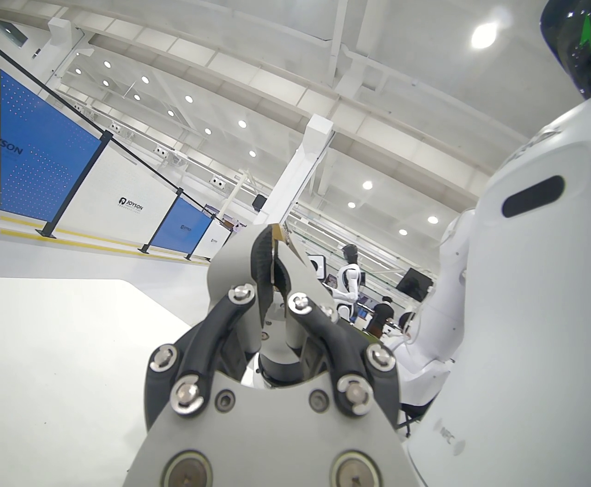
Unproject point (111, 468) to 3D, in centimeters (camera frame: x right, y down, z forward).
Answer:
(-19.9, 26.4, 23.0)

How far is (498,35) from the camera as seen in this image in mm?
3354

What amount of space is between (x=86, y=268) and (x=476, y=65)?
23.363ft

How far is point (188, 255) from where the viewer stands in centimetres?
455.4

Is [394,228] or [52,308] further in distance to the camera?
[394,228]

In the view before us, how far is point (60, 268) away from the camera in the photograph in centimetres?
158.6

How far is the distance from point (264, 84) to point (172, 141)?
4202 millimetres

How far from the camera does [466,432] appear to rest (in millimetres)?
158

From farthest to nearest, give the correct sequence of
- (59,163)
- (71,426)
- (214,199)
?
1. (214,199)
2. (59,163)
3. (71,426)

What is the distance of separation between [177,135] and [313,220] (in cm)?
606.2

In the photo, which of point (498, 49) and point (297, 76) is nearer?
point (498, 49)

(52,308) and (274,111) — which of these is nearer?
(52,308)

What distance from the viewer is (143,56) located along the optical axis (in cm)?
695.0

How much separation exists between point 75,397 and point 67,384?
26mm

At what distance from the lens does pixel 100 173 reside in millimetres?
2149

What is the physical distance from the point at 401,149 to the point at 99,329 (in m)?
7.16

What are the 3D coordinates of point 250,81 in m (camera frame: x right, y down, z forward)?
(-0.854, -4.803, 6.268)

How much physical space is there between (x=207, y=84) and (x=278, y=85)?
2.38m

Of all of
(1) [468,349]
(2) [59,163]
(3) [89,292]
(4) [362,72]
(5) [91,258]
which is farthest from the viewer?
(4) [362,72]

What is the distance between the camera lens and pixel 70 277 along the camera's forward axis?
1573 mm

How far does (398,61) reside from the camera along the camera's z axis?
4.65 m

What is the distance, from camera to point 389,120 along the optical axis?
5.92 m

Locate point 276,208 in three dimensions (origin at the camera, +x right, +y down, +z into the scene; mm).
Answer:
(-99, -1063, 6161)
